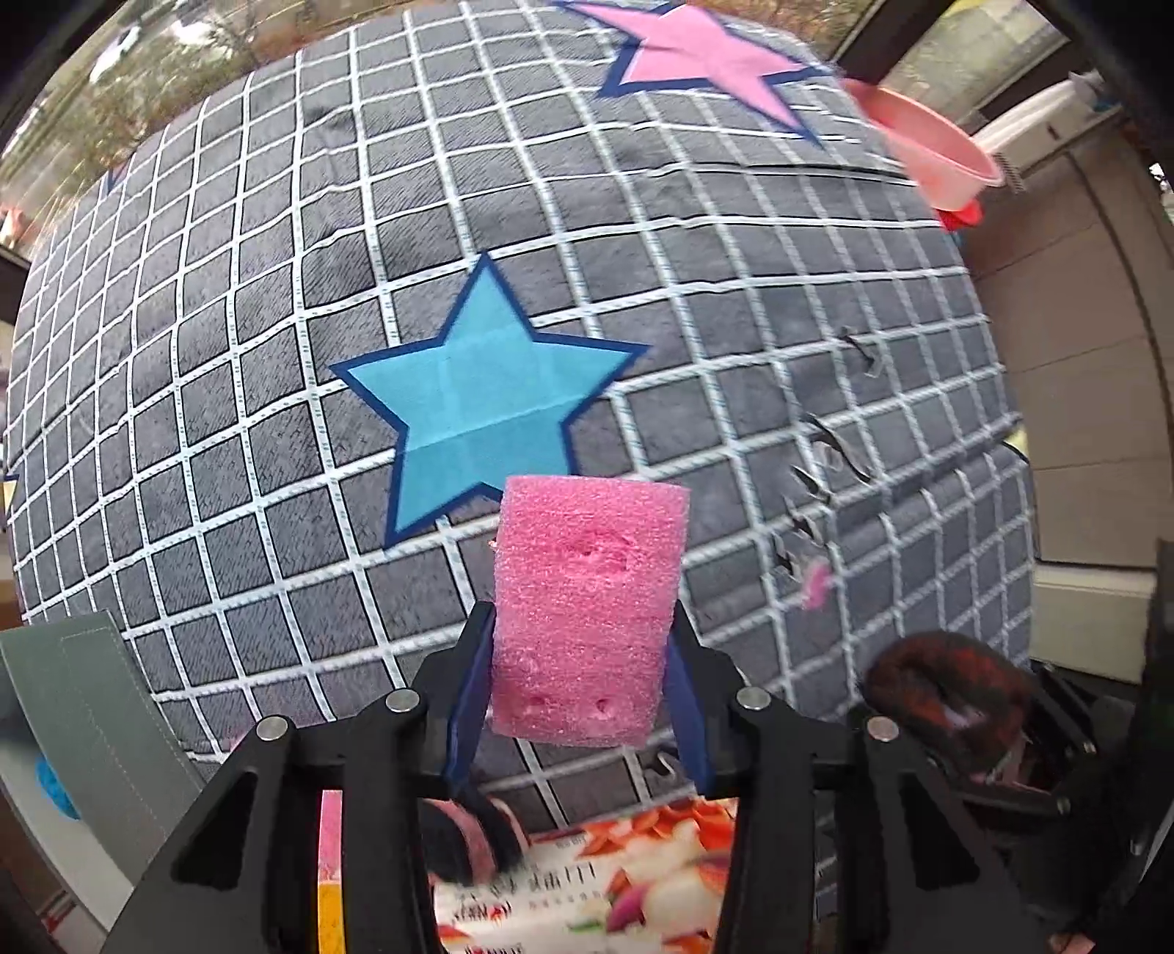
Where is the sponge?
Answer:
The sponge is held between the gripper's jaws, above the cloth.
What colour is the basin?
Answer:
Pink
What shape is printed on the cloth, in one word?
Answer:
Star
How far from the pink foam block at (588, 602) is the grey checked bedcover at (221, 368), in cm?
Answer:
Straight line: 20.9 cm.
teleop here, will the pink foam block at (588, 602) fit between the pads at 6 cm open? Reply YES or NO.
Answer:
YES.
